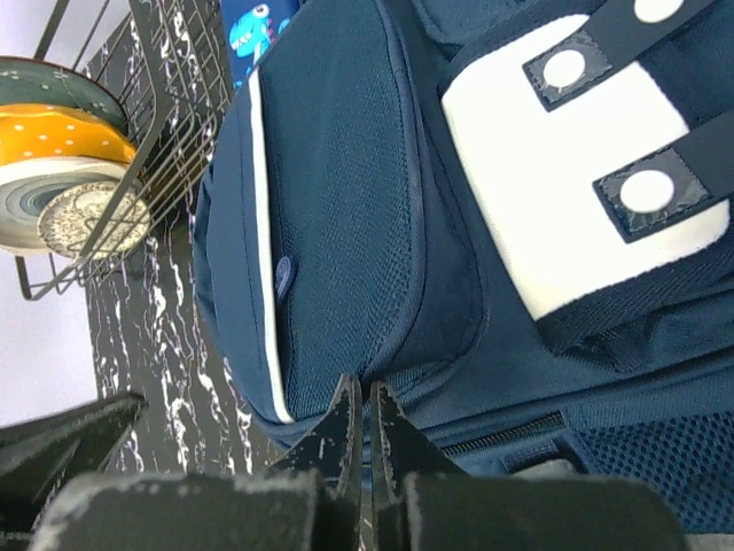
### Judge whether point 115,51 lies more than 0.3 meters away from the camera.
Yep.

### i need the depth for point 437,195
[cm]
About 16.1 centimeters.

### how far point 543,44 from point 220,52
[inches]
About 16.1 inches.

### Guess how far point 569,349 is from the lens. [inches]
About 6.3 inches.

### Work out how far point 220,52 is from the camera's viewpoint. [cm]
About 46.8 centimeters.

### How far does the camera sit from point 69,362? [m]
About 0.727 meters.

